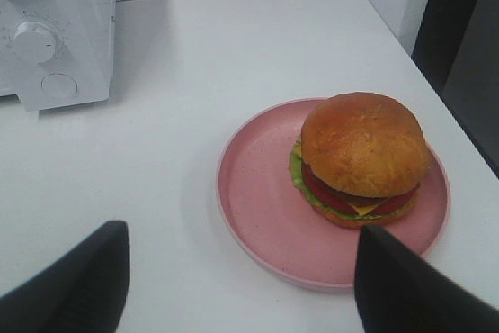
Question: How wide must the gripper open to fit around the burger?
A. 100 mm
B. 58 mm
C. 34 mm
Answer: A

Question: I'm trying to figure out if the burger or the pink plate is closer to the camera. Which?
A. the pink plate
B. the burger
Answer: B

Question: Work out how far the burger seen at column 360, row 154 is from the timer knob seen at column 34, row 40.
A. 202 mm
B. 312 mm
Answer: B

